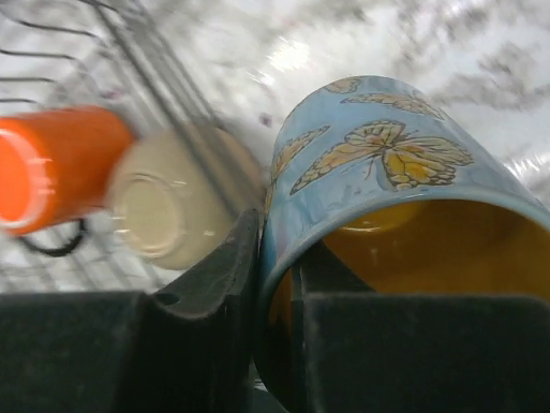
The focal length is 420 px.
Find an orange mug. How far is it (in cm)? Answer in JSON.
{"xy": [34, 168], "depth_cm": 27.3}
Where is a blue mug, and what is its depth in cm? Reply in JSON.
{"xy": [377, 176], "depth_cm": 10.1}
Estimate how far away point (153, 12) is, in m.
0.344
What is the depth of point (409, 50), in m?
0.290
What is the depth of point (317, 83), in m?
0.315
